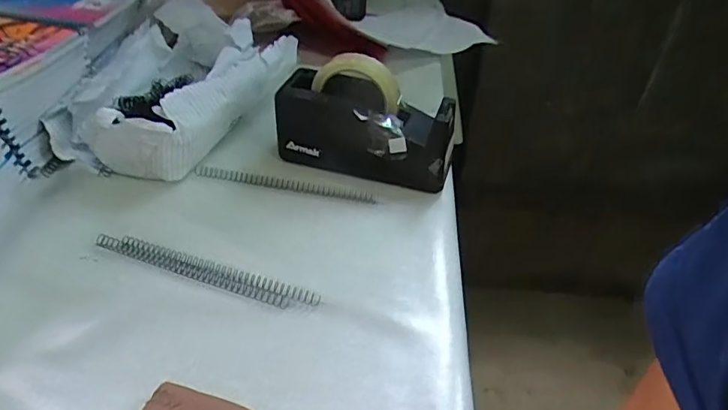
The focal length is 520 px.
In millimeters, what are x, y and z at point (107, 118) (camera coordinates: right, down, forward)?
(-269, -91, 541)

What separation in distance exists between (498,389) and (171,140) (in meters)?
1.117

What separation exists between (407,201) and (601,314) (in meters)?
1.265

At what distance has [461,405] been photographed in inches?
15.69

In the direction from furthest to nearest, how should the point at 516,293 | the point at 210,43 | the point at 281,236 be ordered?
1. the point at 516,293
2. the point at 210,43
3. the point at 281,236

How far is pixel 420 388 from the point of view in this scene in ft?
1.348

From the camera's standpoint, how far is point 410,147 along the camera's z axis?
0.573 m

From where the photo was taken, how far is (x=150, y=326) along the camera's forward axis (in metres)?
0.447

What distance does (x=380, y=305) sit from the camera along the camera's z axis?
1.566 feet

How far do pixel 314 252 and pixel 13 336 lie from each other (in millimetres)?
270

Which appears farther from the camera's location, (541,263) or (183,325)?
(541,263)

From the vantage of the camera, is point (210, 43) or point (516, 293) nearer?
point (210, 43)

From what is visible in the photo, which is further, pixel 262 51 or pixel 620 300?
pixel 620 300

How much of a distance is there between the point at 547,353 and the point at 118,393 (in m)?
1.299

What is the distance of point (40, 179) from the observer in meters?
0.593

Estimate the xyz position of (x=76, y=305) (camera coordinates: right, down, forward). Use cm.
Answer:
(-26.0, 9.1, 46.7)

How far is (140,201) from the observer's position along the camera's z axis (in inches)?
22.50

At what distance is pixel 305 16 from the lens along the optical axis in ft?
2.833

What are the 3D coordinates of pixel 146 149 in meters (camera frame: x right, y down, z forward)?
(-0.238, -0.061, 0.566)

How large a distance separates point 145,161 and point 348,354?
0.323 meters

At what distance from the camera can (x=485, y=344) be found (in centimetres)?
145.1

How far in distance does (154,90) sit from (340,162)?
1.046 feet

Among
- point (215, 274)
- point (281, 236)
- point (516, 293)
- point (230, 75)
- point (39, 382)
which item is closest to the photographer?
point (39, 382)
